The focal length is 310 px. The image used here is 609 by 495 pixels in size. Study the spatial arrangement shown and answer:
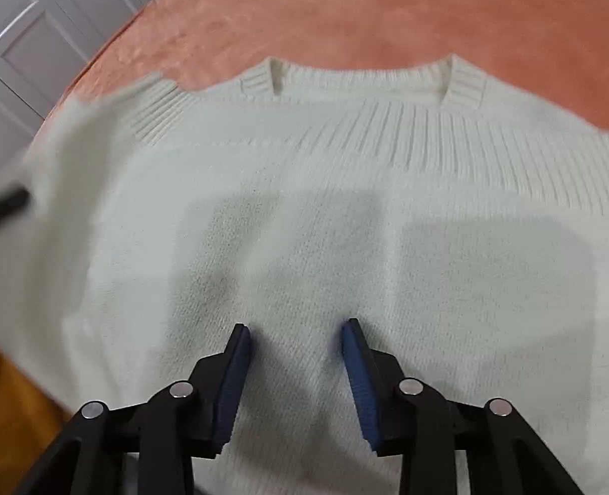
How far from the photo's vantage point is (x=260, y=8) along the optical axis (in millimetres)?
326

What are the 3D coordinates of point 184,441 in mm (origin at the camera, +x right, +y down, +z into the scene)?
(-30, 49, 63)

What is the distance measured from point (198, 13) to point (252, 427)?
56.7cm

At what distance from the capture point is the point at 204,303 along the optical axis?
0.142 m

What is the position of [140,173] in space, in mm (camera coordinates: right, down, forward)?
(-117, -54, 194)

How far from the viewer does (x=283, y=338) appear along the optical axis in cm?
12.8

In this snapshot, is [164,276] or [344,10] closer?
[164,276]

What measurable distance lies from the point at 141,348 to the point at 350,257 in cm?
11.6

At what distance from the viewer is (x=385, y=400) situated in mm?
77

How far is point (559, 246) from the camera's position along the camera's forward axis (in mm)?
119

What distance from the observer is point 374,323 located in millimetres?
125

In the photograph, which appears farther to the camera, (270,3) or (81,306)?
(270,3)

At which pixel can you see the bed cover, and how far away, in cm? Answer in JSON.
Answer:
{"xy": [396, 9], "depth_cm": 25.6}

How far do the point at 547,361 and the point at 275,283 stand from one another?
13.5cm

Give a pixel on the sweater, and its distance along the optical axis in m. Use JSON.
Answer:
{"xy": [396, 236], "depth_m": 0.140}

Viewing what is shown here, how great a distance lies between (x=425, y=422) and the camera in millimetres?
65

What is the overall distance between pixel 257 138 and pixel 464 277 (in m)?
0.142

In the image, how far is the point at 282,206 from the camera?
0.513 feet

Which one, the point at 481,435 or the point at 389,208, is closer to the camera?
the point at 481,435
